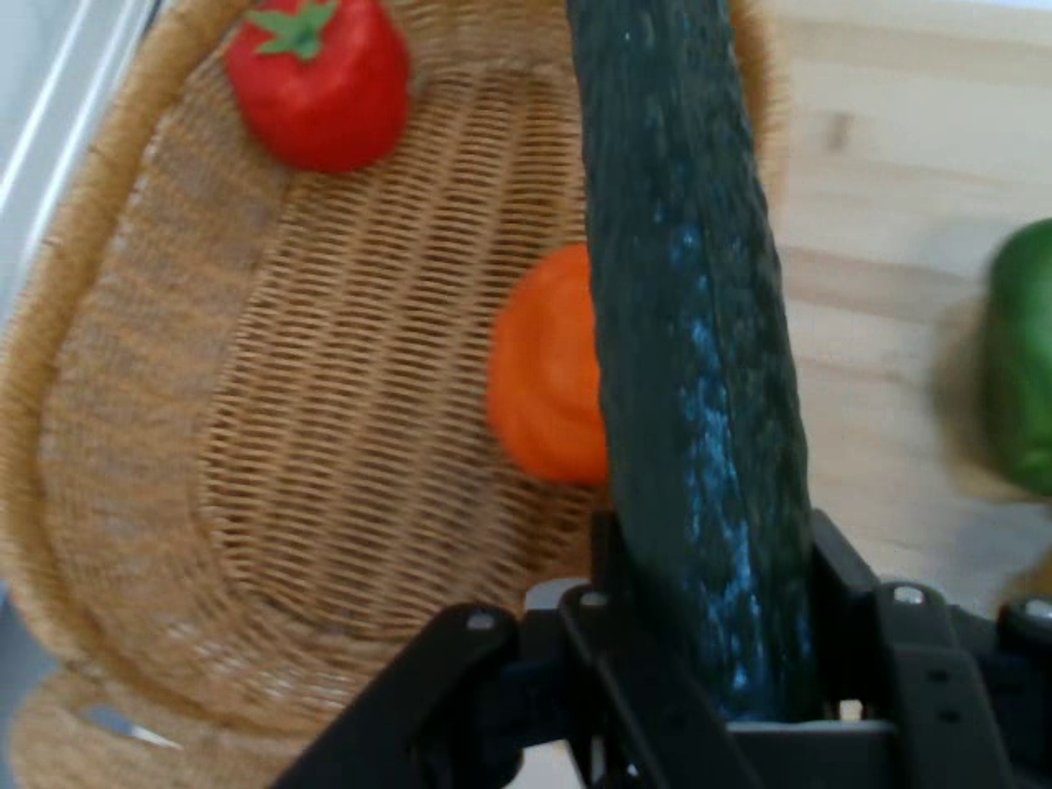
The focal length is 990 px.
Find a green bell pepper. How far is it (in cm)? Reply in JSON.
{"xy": [1019, 362], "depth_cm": 30.5}
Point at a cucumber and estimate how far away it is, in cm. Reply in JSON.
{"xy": [691, 362], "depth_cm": 14.9}
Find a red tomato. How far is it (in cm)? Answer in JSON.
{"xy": [318, 79], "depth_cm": 40.2}
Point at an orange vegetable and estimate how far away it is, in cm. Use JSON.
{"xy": [551, 387], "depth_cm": 31.7}
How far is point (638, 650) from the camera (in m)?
0.118
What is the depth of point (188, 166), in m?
0.418
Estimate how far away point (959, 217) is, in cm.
39.4
